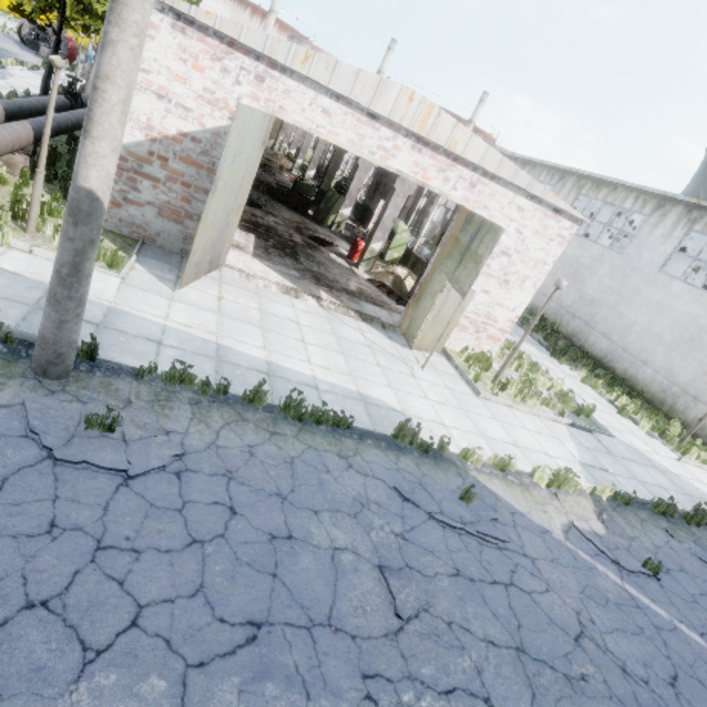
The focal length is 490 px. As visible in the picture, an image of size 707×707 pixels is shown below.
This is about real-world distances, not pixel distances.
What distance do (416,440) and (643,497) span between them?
20.9ft

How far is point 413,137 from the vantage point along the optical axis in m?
12.5

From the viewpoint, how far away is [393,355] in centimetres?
1304

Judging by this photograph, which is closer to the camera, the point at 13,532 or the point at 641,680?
the point at 13,532

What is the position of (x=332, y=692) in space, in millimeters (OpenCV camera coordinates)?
(-205, 3088, 4383)

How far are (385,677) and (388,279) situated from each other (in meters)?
16.1

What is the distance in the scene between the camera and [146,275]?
34.5 ft

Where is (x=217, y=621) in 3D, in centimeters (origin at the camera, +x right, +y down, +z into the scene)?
(-128, 251, 445)

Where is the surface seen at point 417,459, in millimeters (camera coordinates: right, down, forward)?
(1126, 1896, 8807)

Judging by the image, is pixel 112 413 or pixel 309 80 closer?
pixel 112 413

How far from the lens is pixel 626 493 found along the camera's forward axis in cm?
1115

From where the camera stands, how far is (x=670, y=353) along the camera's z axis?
852 inches

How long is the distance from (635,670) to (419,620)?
3256 millimetres

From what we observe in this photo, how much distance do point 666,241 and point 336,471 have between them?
2269 centimetres

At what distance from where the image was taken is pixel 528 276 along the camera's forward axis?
1520cm

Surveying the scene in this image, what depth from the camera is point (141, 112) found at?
10.9 m

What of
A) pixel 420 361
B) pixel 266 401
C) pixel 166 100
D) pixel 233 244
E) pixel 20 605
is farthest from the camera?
pixel 233 244

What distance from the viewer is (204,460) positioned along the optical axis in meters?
6.26

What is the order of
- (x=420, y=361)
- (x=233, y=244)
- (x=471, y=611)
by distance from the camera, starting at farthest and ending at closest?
(x=233, y=244) > (x=420, y=361) > (x=471, y=611)

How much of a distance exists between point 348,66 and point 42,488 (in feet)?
34.7

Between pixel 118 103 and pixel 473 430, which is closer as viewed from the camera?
pixel 118 103

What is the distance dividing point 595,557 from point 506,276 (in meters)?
8.66

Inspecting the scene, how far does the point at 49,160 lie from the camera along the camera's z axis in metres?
14.2
